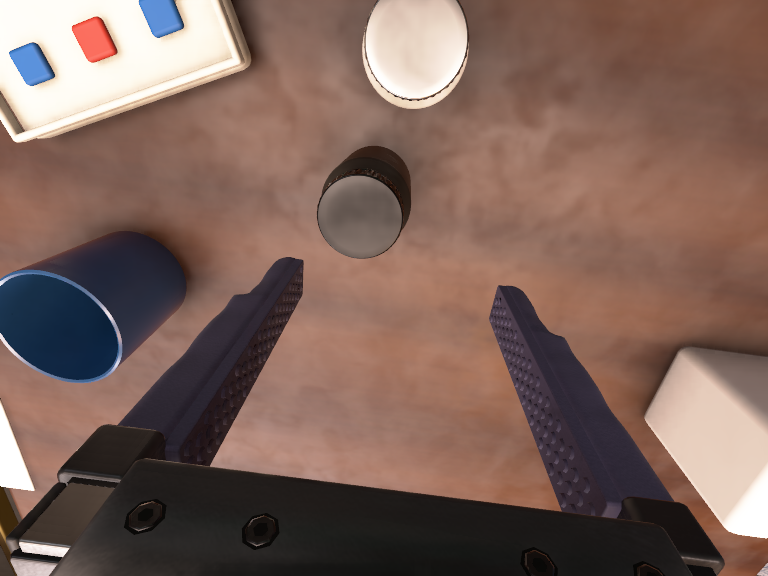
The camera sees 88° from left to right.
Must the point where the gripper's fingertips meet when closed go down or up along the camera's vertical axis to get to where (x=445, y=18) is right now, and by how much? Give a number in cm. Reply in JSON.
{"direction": "up", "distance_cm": 11.9}

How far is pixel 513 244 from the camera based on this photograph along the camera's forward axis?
1.062 ft

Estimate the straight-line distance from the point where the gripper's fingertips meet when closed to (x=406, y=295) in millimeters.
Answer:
182

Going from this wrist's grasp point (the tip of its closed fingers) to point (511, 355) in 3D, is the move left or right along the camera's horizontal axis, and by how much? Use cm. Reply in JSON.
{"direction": "right", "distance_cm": 3.8}

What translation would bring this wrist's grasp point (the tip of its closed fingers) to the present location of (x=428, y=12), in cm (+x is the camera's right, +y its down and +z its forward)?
(1.3, -12.1, 0.5)

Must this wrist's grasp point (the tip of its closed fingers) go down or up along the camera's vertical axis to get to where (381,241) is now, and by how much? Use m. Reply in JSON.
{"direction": "up", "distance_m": 0.027}

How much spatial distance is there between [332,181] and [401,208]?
0.129 feet

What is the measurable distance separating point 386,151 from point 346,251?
3.72 inches

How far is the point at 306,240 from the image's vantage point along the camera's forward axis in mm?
333

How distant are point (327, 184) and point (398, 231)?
0.181ft

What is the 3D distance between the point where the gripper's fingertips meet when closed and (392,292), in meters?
0.18

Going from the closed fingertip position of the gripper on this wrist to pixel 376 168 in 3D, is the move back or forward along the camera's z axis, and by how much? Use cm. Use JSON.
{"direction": "forward", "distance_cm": 5.9}

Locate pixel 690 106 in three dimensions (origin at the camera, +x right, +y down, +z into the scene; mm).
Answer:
(213, -126, 274)

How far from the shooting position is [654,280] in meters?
0.33

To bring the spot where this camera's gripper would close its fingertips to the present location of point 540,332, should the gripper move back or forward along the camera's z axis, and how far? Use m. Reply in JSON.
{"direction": "back", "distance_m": 0.039}

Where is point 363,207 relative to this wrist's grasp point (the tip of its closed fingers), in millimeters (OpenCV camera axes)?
(-17, -44, 43)

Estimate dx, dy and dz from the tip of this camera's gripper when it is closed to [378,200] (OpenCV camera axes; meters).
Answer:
(-0.009, -0.047, 0.041)

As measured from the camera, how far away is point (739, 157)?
0.939 feet

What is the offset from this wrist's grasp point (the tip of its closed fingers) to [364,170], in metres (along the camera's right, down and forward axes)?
(-0.017, -0.065, 0.048)

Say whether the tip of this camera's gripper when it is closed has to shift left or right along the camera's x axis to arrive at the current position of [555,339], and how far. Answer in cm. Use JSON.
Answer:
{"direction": "right", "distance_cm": 4.9}
